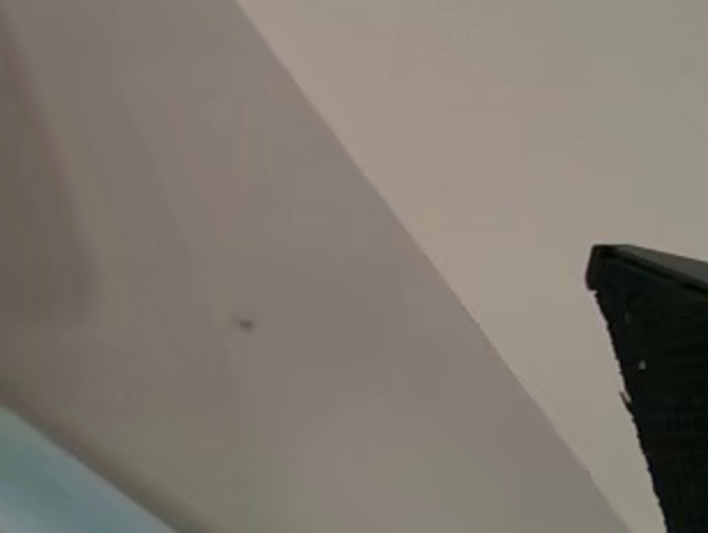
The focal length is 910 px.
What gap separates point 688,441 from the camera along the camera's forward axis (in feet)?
0.293

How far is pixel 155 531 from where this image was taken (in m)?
0.225

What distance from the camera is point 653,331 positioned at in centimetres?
9.6

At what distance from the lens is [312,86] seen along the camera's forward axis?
0.328 meters

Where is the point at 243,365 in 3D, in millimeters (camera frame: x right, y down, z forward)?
(-31, 28, 256)

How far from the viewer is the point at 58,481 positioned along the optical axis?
21.8 cm

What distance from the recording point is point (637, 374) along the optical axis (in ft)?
0.328

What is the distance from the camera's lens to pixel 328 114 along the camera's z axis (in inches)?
12.80

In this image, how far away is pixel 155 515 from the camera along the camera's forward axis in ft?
0.744

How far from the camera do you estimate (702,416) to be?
0.286 ft
